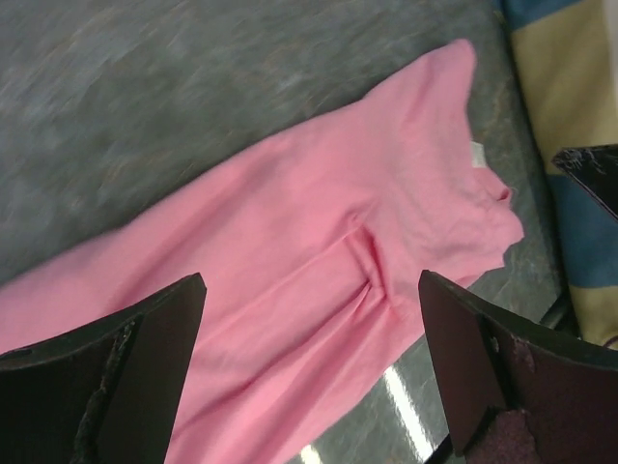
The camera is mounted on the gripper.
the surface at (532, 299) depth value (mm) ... 518
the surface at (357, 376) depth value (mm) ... 332
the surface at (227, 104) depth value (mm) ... 289
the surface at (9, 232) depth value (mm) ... 215
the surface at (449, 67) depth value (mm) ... 391
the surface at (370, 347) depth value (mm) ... 350
